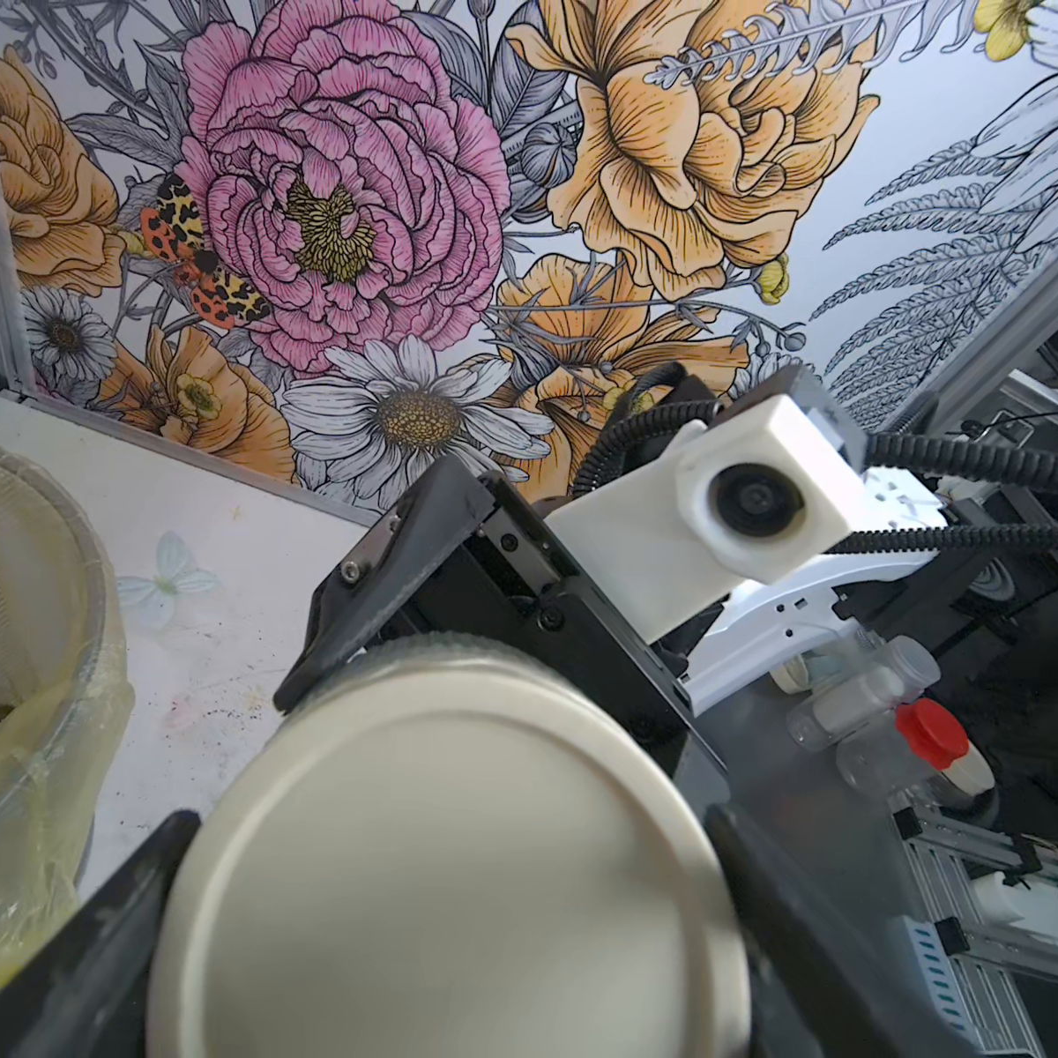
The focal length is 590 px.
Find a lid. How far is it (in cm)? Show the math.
Pixel: (449, 883)
Edge pixels: (192, 847), (710, 847)
Size in pixels = 710 - 192 = 518 px
Real size ≈ 6.9 cm
Depth = focal length × real size / size in pixels = 590 × 6.9 / 518 = 7.9 cm
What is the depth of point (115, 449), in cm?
72.2
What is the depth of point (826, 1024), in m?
0.064
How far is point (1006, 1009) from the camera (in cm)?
64.3
